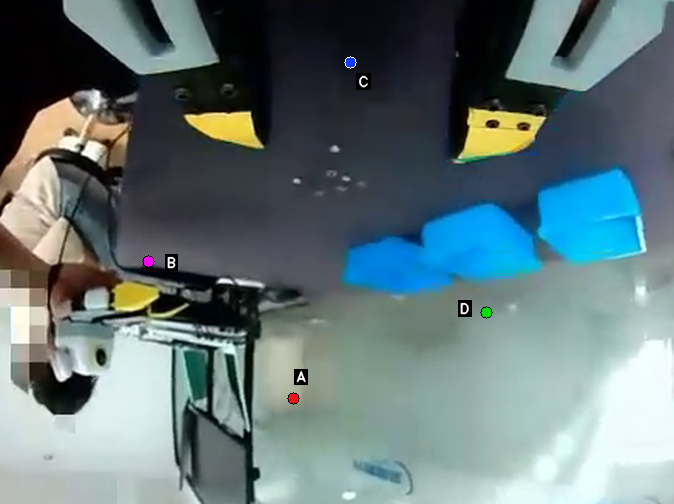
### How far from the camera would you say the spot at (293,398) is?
120.6 cm

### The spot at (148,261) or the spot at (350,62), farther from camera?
the spot at (148,261)

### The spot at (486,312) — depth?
67.3 cm

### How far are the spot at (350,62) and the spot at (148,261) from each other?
61.1 cm

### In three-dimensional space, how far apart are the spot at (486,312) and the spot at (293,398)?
86.5 cm

